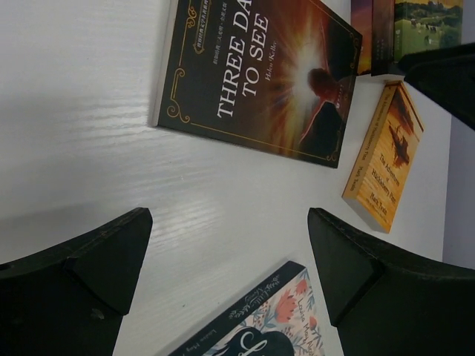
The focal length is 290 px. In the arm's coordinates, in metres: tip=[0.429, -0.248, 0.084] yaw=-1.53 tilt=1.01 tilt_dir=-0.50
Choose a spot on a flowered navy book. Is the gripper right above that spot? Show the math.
Flowered navy book: pixel (272, 322)
Going straight down, the gripper lands at: (170, 200)
Gap right in the picture ≈ 0.086 m
Gap up in the picture ≈ -0.116 m
Picture right, in the arm's axes = (cos(yaw), sin(yaw)) = (cos(-1.53), sin(-1.53)) = (0.041, -0.999)
Picture up, in the arm's axes = (-sin(yaw), cos(yaw)) = (0.999, 0.041)
Move = gap right * picture right + gap up * picture up = 0.086 * (0.041, -0.999) + (-0.116) * (0.999, 0.041) = (-0.112, -0.091) m
Goal = tip + move = (0.429, -0.248) + (-0.112, -0.091) = (0.317, -0.339) m
Length of the move = sqrt((-0.112)^2 + (-0.091)^2) = 0.144 m
Lined up (within 0.02 m)? 0.144 >= 0.02, so no
